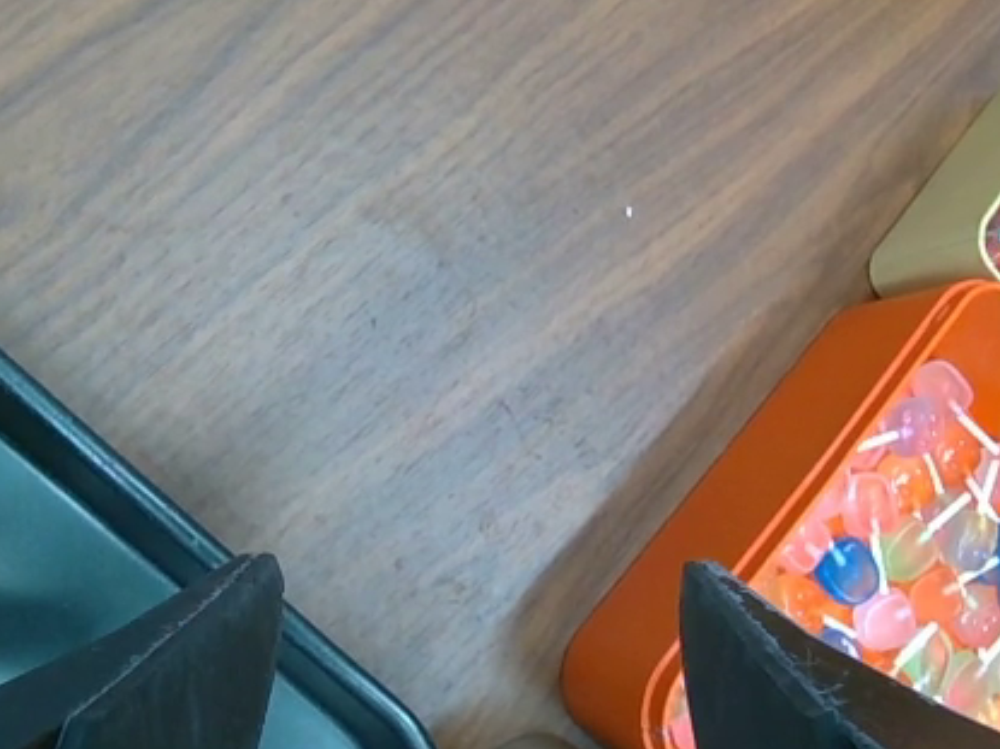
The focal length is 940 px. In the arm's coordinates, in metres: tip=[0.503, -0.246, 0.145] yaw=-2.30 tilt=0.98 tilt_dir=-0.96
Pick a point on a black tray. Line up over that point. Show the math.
Black tray: pixel (37, 538)
Where the gripper would land: (350, 550)
Error right in the picture: about -0.081 m
Error up in the picture: about 0.003 m
Picture right, in the arm's axes = (cos(yaw), sin(yaw)) = (cos(-2.30), sin(-2.30)) = (-0.666, -0.746)
Picture up, in the arm's axes = (-sin(yaw), cos(yaw)) = (0.746, -0.666)
Move = error right * picture right + error up * picture up = -0.081 * (-0.666, -0.746) + 0.003 * (0.746, -0.666) = (0.056, 0.058) m
New position = tip + move = (0.503, -0.246) + (0.056, 0.058) = (0.559, -0.188) m
Distance to move = sqrt(0.056^2 + 0.058^2) = 0.081 m
Lined up before the move (within 0.02 m)? 0.081 >= 0.02, so no
